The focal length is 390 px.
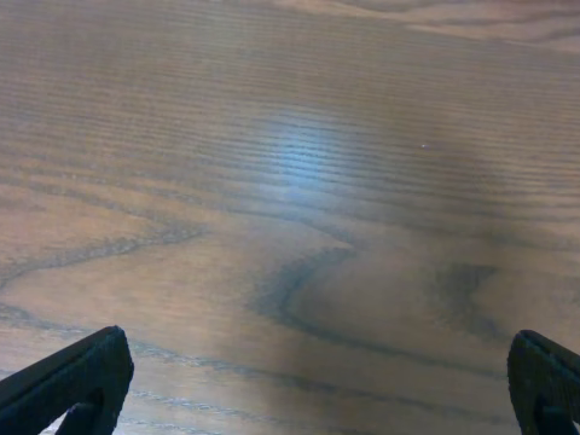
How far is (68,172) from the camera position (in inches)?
8.80

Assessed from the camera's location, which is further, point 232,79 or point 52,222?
point 232,79

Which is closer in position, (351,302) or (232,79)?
(351,302)

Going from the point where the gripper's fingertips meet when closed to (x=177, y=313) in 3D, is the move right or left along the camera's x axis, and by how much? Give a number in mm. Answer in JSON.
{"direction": "left", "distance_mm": 60}

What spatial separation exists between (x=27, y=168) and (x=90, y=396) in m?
0.184

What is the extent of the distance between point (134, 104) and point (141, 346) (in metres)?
0.143

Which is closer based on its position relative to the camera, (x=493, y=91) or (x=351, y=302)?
(x=351, y=302)

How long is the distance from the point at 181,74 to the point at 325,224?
137mm

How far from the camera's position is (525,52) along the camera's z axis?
27.7cm

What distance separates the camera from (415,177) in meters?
0.229

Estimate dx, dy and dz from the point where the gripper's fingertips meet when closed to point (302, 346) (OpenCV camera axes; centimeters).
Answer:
(0.1, 2.7, 9.4)

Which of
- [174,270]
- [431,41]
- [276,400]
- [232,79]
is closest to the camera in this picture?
[276,400]

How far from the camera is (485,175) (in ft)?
0.760

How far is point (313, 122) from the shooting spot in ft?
0.798

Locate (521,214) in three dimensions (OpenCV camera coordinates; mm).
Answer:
(136, -2, 221)

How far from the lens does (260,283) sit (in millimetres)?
201

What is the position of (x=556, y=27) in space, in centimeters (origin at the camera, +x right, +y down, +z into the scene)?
(20.8, -14.9, 29.0)

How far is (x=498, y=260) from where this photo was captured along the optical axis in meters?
0.209

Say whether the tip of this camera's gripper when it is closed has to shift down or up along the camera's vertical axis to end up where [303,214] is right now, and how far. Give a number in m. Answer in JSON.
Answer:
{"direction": "up", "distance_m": 0.036}

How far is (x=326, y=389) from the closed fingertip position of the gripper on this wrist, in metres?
0.098

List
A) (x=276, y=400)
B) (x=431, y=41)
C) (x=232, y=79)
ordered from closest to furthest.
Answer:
(x=276, y=400)
(x=232, y=79)
(x=431, y=41)

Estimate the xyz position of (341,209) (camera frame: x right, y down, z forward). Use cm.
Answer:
(2.9, -0.4, 21.9)

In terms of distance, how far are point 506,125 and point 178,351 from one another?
23.9cm

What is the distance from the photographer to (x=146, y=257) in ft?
0.671

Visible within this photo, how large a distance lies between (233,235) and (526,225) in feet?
0.548

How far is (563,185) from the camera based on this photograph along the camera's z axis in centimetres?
23.1

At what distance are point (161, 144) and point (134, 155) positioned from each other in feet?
0.052
